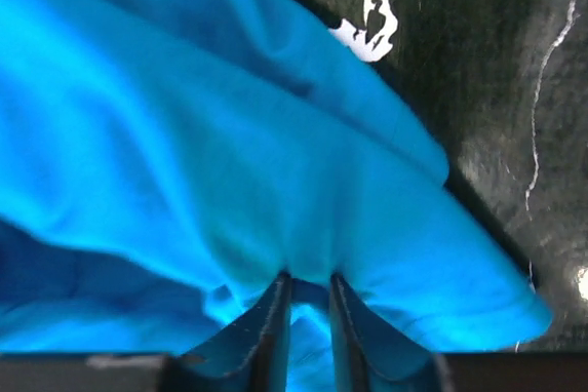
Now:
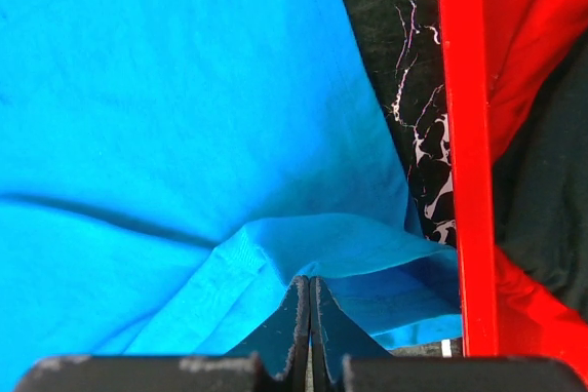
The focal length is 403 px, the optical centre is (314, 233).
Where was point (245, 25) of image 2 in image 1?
out of view
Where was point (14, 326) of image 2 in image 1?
out of view
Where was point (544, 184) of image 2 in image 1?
out of view
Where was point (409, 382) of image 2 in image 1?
on the gripper
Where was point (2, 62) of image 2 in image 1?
out of view
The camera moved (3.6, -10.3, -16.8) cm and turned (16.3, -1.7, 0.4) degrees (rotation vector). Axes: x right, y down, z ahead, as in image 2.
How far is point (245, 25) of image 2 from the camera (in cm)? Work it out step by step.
In image 1: out of view, so can't triangulate
Depth ≈ 22.5 cm
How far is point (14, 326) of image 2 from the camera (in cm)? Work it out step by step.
In image 1: out of view, so can't triangulate
Depth ≈ 35.2 cm
